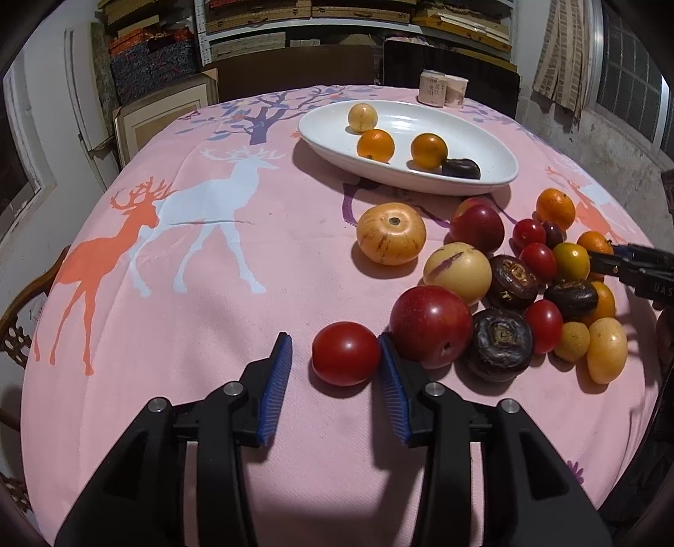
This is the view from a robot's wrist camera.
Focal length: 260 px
Estimate the camera-relative 3D coordinates of the red apple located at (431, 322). Units: mm. Axes: x right, y down, z forward.
Answer: 40, 18, 99
